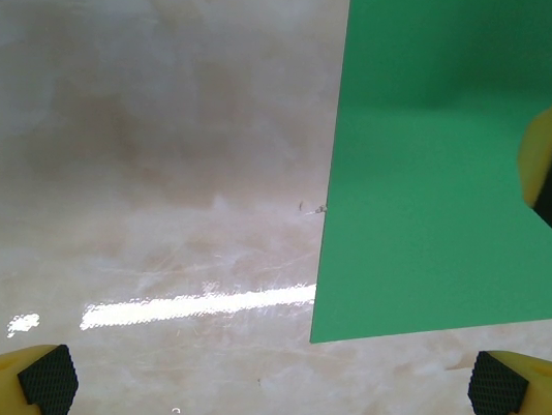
> Is pixel (441, 217) in excess of 400 mm from the lens?
No
> What's the z-distance of pixel (427, 110) from the camera?
Roughly 181 mm from the viewpoint.
> Is pixel (124, 295) nearer to the point the photo was taken from than pixel (5, 26)?
No
> I'd like the distance from the camera to pixel (272, 130).
Approximately 159 mm.
> What distance is pixel (411, 314) from the camera at?
It's roughly 202 mm from the lens.
